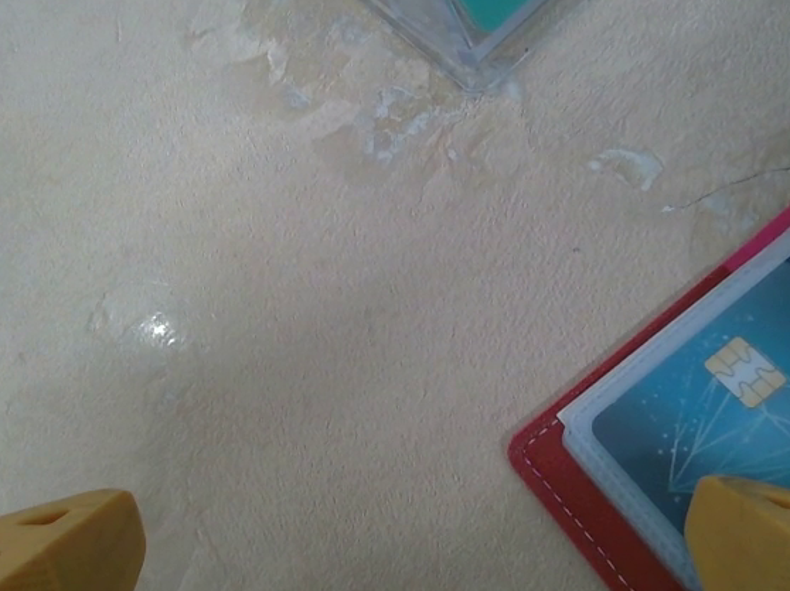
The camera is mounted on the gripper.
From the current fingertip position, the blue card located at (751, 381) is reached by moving 6 centimetres right, 2 centimetres up and 1 centimetre forward.
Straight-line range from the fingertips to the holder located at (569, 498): 3 centimetres.
